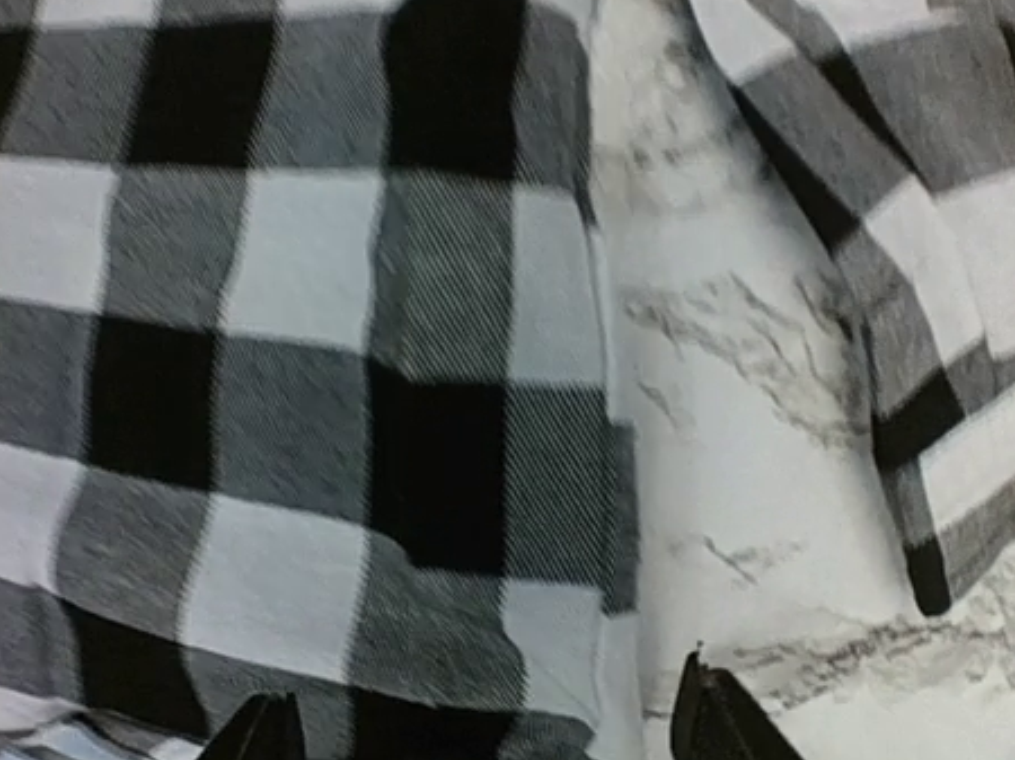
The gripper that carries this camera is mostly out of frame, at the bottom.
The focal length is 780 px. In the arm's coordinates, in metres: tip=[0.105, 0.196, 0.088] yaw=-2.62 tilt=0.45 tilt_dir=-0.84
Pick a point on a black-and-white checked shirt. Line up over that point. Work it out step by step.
Black-and-white checked shirt: pixel (188, 364)
Going straight down, the gripper lands at: (497, 579)
Error right in the image ≈ -0.074 m
Error up in the image ≈ 0.045 m
Image right, in the arm's axes = (cos(yaw), sin(yaw)) = (cos(-2.62), sin(-2.62)) = (-0.867, -0.498)
Image up, in the arm's axes = (-sin(yaw), cos(yaw)) = (0.498, -0.867)
Move = error right × image right + error up × image up = -0.074 × (-0.867, -0.498) + 0.045 × (0.498, -0.867) = (0.087, -0.002) m
Target = tip + move = (0.105, 0.196) + (0.087, -0.002) = (0.192, 0.194) m
Distance to move = √(0.087² + (-0.002)²) = 0.087 m
Lined up to begin with (within 0.02 m)? 0.087 ≥ 0.02, so no
